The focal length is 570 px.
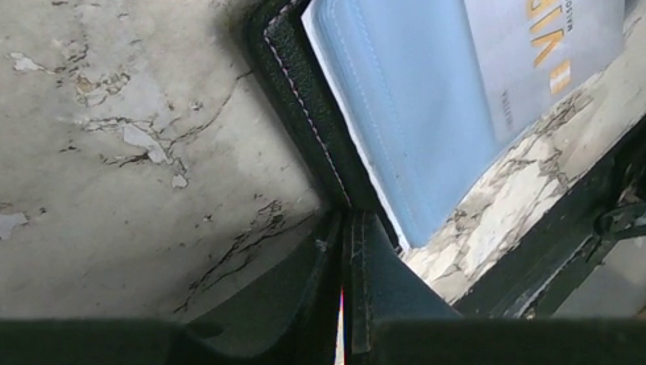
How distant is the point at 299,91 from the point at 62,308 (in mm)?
58

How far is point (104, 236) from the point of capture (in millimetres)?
106

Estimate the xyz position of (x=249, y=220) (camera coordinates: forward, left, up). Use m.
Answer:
(0.130, 0.016, -0.008)

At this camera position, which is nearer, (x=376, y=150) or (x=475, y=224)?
(x=376, y=150)

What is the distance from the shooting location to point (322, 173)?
0.427 feet

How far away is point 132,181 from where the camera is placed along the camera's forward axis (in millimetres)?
104

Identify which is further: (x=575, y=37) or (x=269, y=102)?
(x=575, y=37)

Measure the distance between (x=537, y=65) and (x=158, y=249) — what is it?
0.116 m

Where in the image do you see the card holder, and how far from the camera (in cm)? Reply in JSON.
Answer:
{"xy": [402, 90], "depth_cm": 12.8}

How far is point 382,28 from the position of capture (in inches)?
4.49

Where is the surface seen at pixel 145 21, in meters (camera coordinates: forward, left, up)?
(0.091, 0.028, 0.025)

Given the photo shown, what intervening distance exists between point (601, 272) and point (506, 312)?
16.3cm

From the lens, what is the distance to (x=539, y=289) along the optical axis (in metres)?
0.319

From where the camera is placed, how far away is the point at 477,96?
5.92 inches

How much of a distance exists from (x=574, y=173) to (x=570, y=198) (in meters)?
0.020

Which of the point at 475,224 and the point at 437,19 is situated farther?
the point at 475,224

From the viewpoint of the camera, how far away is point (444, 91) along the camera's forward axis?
139mm

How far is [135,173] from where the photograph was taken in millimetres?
103
